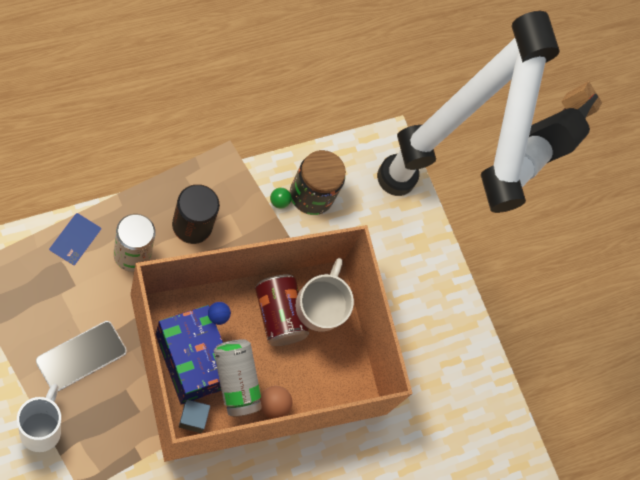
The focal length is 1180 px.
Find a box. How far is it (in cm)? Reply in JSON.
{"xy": [190, 353], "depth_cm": 196.1}
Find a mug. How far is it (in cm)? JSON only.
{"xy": [40, 422], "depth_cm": 196.0}
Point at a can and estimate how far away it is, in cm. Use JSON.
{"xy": [195, 213], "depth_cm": 202.9}
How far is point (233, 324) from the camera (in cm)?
208.6
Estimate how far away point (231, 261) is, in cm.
201.1
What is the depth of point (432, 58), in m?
3.48
